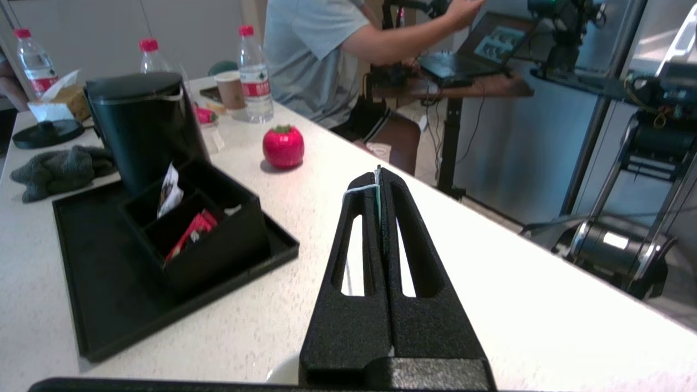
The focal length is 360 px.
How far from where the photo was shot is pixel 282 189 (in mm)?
602

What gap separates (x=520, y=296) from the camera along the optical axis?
38.4cm

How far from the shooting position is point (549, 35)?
1.155m

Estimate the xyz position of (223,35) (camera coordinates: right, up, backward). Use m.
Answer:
(-0.734, 0.947, -2.120)

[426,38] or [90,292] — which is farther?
[426,38]

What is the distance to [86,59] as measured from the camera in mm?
1794

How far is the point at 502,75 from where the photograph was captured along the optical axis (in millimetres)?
1238

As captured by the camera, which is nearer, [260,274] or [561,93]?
[260,274]

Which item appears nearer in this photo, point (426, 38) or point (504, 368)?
point (504, 368)

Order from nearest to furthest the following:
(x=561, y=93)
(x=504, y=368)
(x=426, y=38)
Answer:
(x=504, y=368) → (x=426, y=38) → (x=561, y=93)

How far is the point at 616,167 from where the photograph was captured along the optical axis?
1015 mm

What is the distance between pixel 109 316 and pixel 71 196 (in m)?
0.316

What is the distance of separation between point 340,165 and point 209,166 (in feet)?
0.798

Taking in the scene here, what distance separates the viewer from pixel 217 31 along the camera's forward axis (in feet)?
6.864

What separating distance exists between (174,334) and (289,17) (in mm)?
989

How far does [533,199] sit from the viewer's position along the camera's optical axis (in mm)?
1623

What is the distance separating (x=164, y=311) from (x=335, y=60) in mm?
1011

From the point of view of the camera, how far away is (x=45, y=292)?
43.3cm

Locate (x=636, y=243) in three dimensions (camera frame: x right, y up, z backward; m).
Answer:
(0.757, -0.124, -0.938)

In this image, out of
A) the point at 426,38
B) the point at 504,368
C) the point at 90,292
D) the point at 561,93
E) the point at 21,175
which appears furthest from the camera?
the point at 561,93

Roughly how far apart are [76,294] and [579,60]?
1.546 m

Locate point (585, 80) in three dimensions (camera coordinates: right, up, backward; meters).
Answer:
(0.706, 0.342, -1.065)

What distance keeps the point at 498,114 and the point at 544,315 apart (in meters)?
1.430
